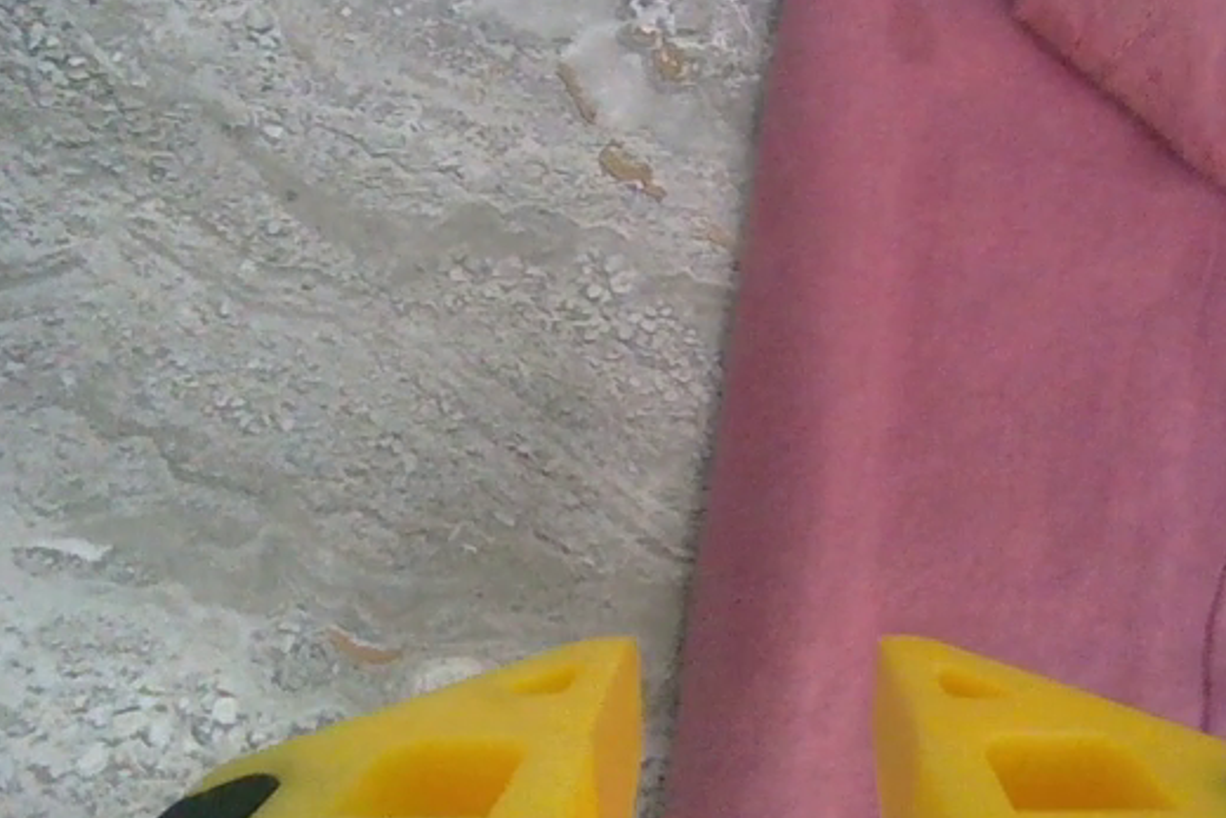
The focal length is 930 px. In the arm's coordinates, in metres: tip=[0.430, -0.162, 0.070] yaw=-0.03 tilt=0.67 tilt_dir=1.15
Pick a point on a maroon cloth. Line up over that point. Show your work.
Maroon cloth: at (1125, 81)
Where the gripper would land: (662, 625)
Offset right in the picture ≈ 0.083 m
Offset up in the picture ≈ 0.095 m
Picture right, in the arm's axes = (cos(yaw), sin(yaw)) = (cos(-0.03), sin(-0.03)) = (1.000, -0.030)
Picture up, in the arm's axes = (-sin(yaw), cos(yaw)) = (0.030, 1.000)
Move = offset right * picture right + offset up * picture up = 0.083 * (1.000, -0.030) + 0.095 * (0.030, 1.000) = (0.086, 0.093) m
Target = tip + move = (0.430, -0.162) + (0.086, 0.093) = (0.516, -0.069) m
Distance to move = sqrt(0.086^2 + 0.093^2) = 0.127 m
Lined up before the move (within 0.02 m)? 0.127 >= 0.02, so no
